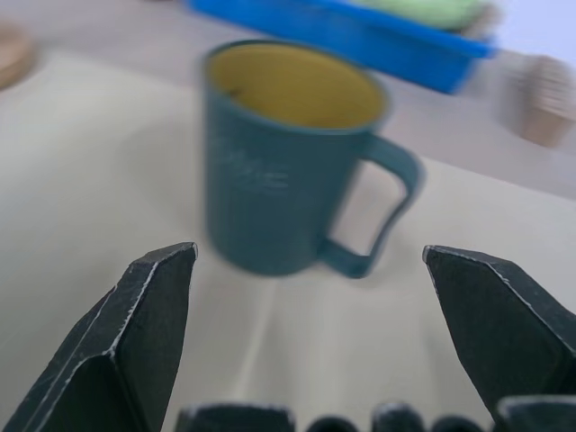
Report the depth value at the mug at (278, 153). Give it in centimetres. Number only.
12.4
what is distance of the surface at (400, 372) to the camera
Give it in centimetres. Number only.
15.9
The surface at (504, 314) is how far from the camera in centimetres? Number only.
7.1
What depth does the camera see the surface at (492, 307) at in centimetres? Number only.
7.5
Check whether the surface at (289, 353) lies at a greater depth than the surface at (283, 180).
yes
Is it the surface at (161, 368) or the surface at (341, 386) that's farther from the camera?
surface at (341, 386)
